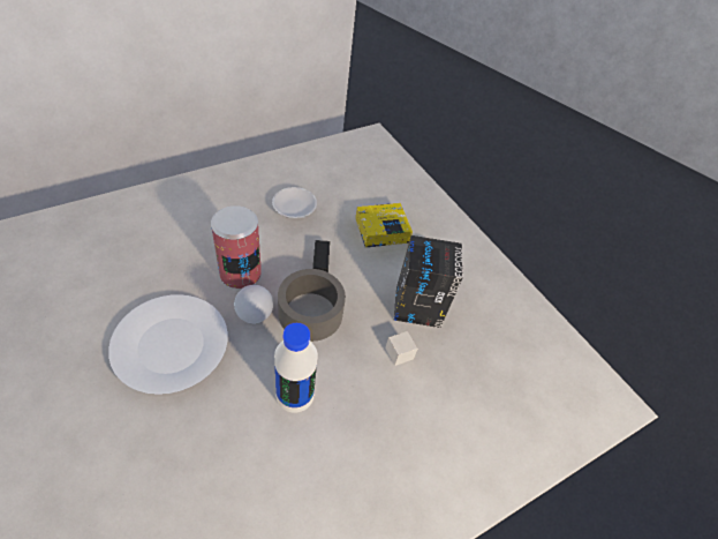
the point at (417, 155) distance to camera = 2412 mm
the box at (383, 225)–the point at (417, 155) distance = 1657 mm
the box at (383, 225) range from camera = 846 mm
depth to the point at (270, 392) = 659 mm
